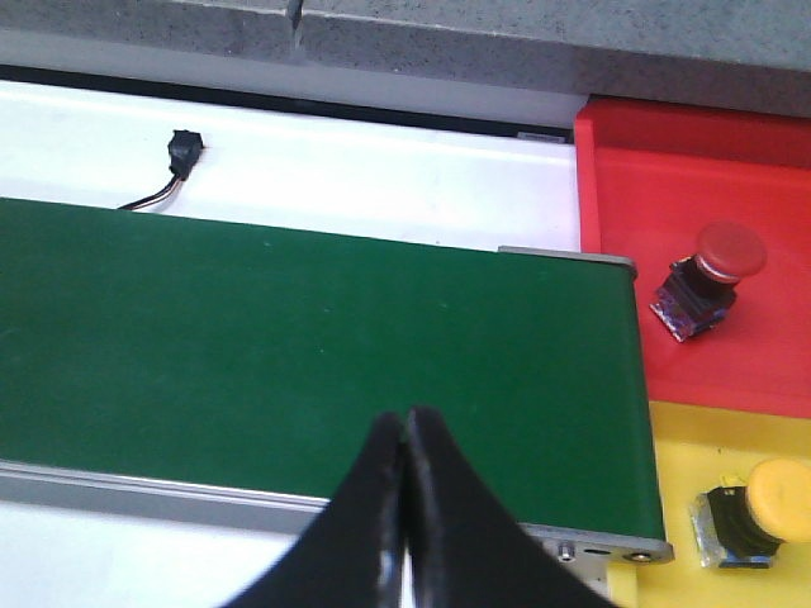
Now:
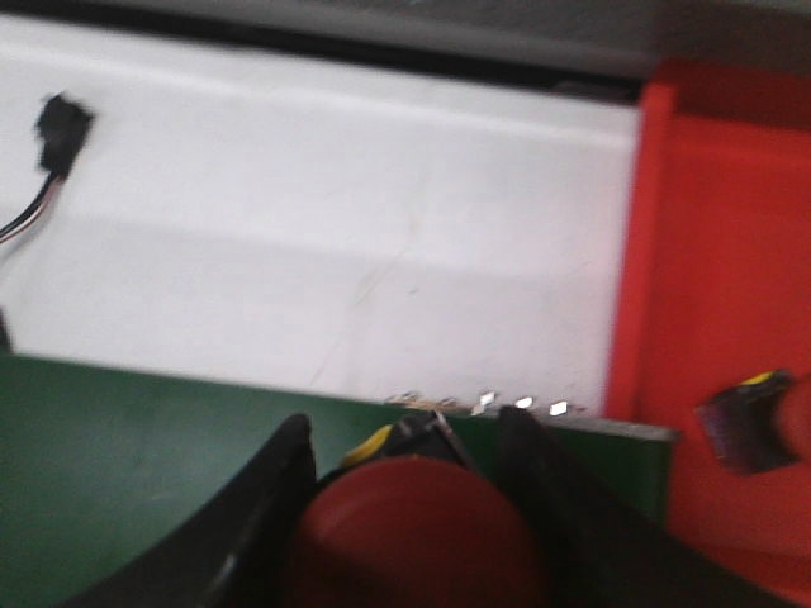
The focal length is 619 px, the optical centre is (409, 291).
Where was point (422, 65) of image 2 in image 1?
[430, 123]
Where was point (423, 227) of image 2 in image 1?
[439, 208]
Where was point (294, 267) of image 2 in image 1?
[349, 231]
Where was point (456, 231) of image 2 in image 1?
[462, 210]
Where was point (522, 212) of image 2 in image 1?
[506, 200]
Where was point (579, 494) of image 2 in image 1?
on the gripper
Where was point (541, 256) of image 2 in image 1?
[522, 224]
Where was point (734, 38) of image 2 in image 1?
[623, 76]
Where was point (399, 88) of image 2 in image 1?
[415, 134]
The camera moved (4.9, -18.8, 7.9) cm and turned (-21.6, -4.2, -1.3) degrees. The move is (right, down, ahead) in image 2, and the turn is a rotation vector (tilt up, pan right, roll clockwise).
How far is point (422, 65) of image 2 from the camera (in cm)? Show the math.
Same point in image 1: (430, 123)
Lens distortion: small
With the camera's turn undone = (430, 123) rotated by (21.6, 4.2, 1.3) degrees = (493, -173)
Parallax in y = -173 - 65 = -238 px
Pixels from centre = -173 - 291 = -464 px
Depth = (focal length * move down - pixels from centre * move ahead) / parallax = (619 * (-18.8) - (-464) * 7.9) / (-238) = (-11637.2 - (-3665.6)) / (-238) = -7971.6 / (-238) = 33.5 cm
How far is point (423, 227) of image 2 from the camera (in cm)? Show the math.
Same point in image 1: (439, 208)
Lens distortion: small
With the camera's turn undone = (439, 208) rotated by (21.6, 4.2, 1.3) degrees = (498, -56)
Parallax in y = -56 - 227 = -283 px
Pixels from centre = -56 - 291 = -347 px
Depth = (focal length * move down - pixels from centre * move ahead) / parallax = (619 * (-18.8) - (-347) * 7.9) / (-283) = (-11637.2 - (-2741.3)) / (-283) = -8895.9 / (-283) = 31.4 cm
